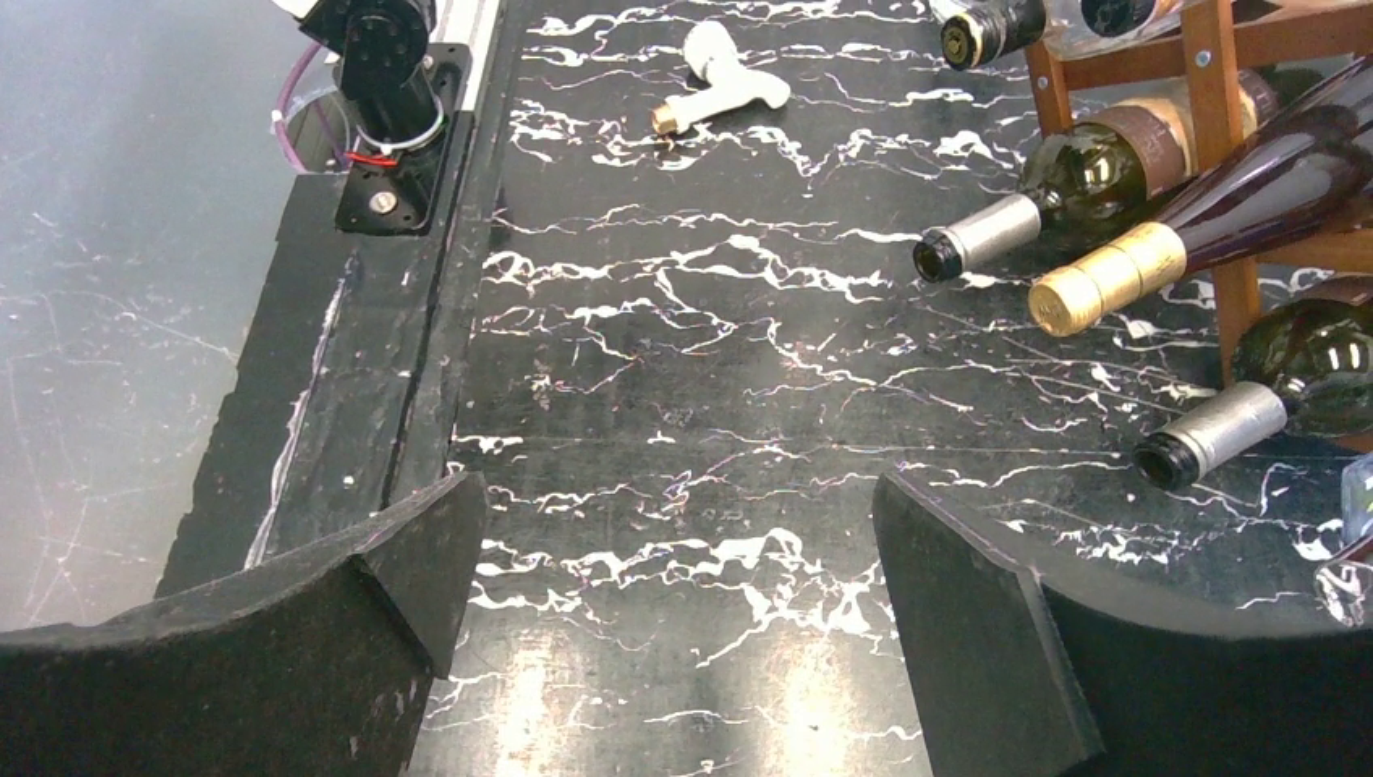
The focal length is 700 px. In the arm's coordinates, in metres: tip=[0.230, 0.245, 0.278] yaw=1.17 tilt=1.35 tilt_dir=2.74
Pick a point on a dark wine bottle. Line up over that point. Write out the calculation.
Dark wine bottle: pixel (1299, 392)
Spot straight below the gripper: (682, 650)
Error right in the image ~ 0.305 m
Error up in the image ~ 0.101 m
Image right, in the arm's axes = (cos(yaw), sin(yaw)) = (cos(1.17), sin(1.17)) = (0.390, 0.921)
Image up, in the arm's axes = (-sin(yaw), cos(yaw)) = (-0.921, 0.390)
Move = error right * image right + error up * image up = 0.305 * (0.390, 0.921) + 0.101 * (-0.921, 0.390) = (0.026, 0.320) m
Goal = tip + move = (0.230, 0.245) + (0.026, 0.320) = (0.256, 0.565) m
Length of the move = sqrt(0.026**2 + 0.320**2) = 0.321 m
Lined up before moving (within 0.02 m)? 0.321 >= 0.02, so no
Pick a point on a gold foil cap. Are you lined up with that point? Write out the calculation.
Gold foil cap: pixel (1137, 263)
Spot straight below the gripper: (682, 650)
Error right in the image ~ 0.202 m
Error up in the image ~ 0.138 m
Image right, in the arm's axes = (cos(yaw), sin(yaw)) = (cos(1.17), sin(1.17)) = (0.390, 0.921)
Image up, in the arm's axes = (-sin(yaw), cos(yaw)) = (-0.921, 0.390)
Move = error right * image right + error up * image up = 0.202 * (0.390, 0.921) + 0.138 * (-0.921, 0.390) = (-0.048, 0.240) m
Goal = tip + move = (0.230, 0.245) + (-0.048, 0.240) = (0.182, 0.485) m
Length of the move = sqrt((-0.048)**2 + 0.240**2) = 0.245 m
Lined up (within 0.02 m)? 0.245 >= 0.02, so no
